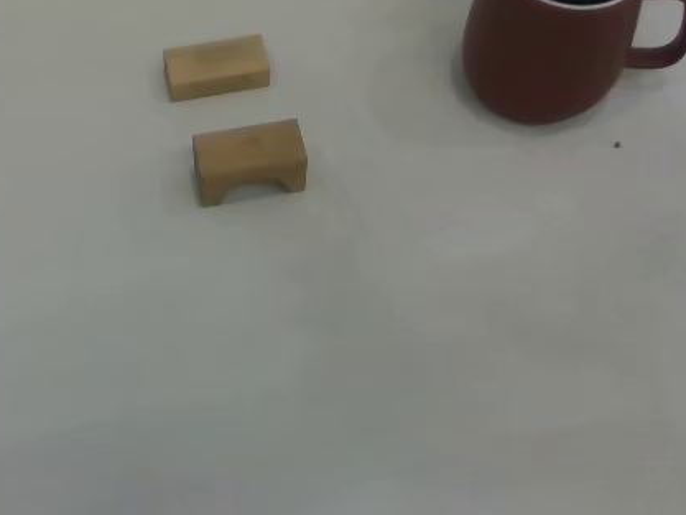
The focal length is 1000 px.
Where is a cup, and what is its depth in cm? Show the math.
Pixel: (546, 58)
Opposite edges: (463, 58), (681, 58)
Span in the image = 681 − 463 = 218 px
Real span ≈ 12.7 cm
Depth = focal length × real span ÷ span in the image = 1000 × 12.7 ÷ 218 = 58.3 cm
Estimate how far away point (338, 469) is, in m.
0.51
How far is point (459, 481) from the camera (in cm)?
50.5
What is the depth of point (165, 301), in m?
0.55
